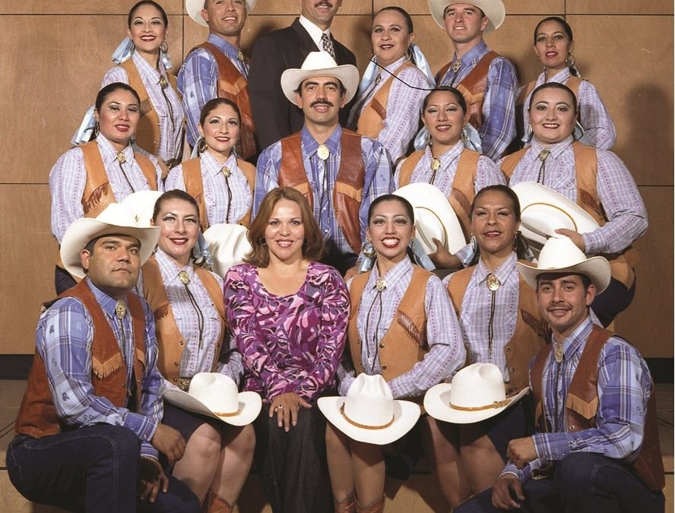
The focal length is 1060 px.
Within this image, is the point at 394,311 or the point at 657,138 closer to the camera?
the point at 394,311

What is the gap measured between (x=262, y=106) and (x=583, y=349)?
7.42 feet

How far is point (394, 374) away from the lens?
3875 millimetres

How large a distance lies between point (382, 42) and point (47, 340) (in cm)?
250

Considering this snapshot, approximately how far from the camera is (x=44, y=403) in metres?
3.15

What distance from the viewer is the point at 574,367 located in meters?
3.26

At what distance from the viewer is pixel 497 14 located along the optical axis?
5176 millimetres

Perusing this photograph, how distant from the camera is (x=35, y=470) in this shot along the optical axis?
3.09 meters

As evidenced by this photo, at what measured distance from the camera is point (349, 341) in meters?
3.97

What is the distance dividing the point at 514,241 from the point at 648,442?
47.3 inches

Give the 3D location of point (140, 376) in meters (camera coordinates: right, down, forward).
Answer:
(-0.63, 0.38, 3.38)

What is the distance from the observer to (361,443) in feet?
11.5

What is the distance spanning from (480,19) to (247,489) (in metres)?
2.61

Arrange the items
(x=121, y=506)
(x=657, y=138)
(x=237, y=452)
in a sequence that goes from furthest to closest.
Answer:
(x=657, y=138) → (x=237, y=452) → (x=121, y=506)

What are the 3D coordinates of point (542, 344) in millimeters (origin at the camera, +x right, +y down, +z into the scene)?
(762, 328, 3928)

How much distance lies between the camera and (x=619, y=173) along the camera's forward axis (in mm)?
4352

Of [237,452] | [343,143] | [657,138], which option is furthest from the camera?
[657,138]

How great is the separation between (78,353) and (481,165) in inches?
81.9

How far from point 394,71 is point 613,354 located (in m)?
2.25

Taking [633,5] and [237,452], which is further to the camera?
[633,5]

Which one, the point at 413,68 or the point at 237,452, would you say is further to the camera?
the point at 413,68

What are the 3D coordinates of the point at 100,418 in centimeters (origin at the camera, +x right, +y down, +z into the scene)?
(-69, 47, 309)

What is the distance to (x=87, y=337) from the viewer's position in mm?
3158
